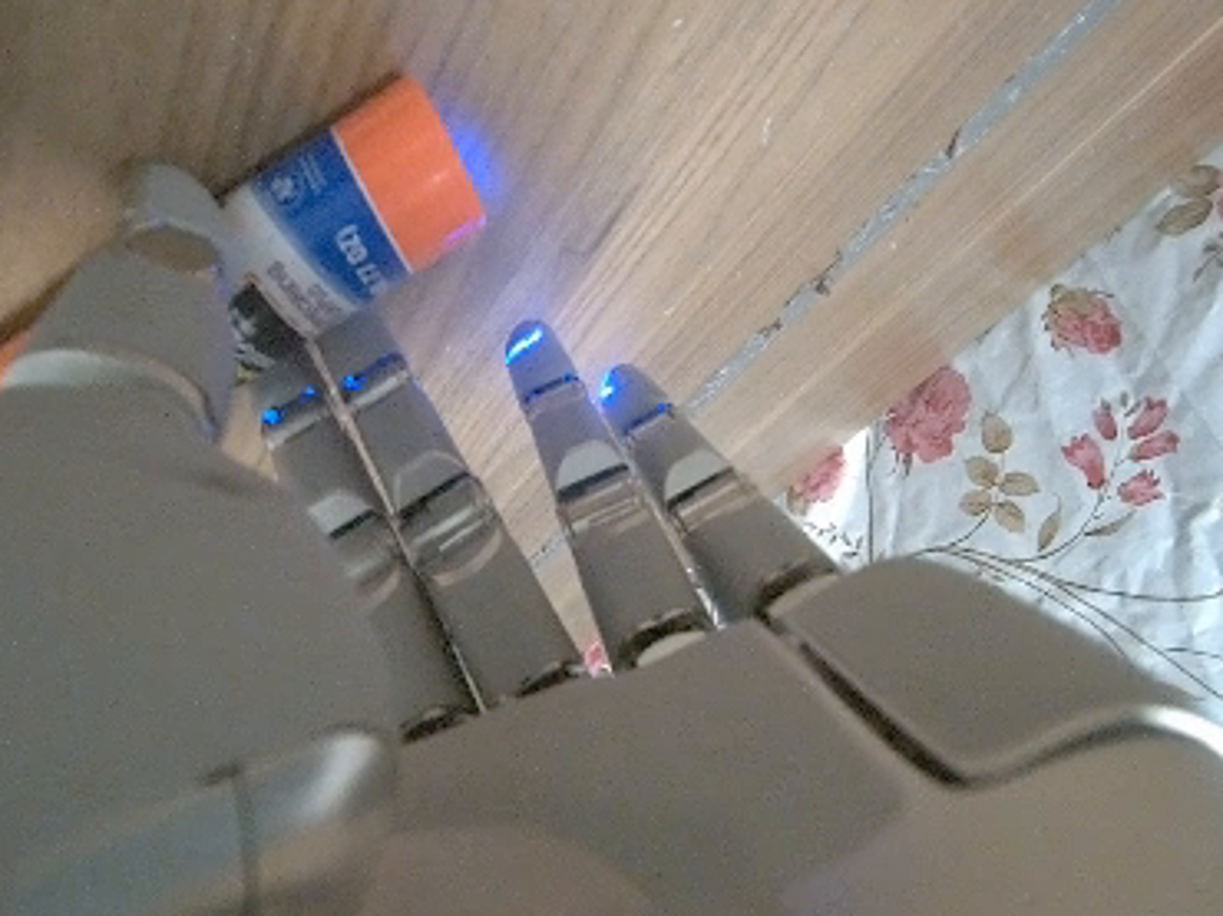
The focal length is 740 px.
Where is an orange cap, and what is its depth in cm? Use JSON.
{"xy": [394, 137], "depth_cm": 12.6}
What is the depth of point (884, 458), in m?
0.533
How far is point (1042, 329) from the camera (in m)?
0.457
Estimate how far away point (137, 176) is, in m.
0.122
